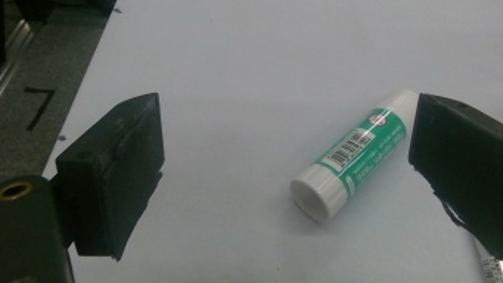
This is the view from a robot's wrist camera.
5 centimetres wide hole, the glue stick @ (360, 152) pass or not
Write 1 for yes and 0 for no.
1
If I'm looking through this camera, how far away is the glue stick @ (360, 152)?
Approximately 164 millimetres.
